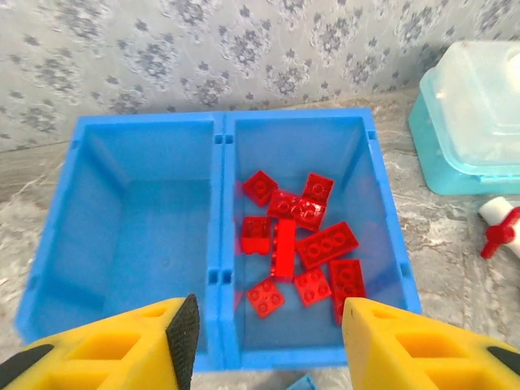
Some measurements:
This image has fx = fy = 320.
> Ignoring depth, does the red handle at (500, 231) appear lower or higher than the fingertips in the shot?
In the shot, the red handle at (500, 231) appears higher than the fingertips.
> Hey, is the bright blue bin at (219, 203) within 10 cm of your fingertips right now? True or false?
False.
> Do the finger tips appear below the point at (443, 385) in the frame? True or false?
False.
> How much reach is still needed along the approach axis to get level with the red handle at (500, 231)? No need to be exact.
22 cm more.
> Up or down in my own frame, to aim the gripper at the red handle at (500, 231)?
To aim directly at the red handle at (500, 231), the end effector must shift, in its own frame, down.
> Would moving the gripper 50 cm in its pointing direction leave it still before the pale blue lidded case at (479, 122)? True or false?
False.
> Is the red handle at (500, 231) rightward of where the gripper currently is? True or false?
True.
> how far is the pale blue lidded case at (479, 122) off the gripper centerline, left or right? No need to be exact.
21 cm to the right to line up with the pale blue lidded case at (479, 122).
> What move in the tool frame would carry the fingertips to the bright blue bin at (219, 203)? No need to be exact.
Using the gripper's own axes, the move from the fingertips to the bright blue bin at (219, 203) is 4 cm to the left, 5 cm down and 18 cm forward.
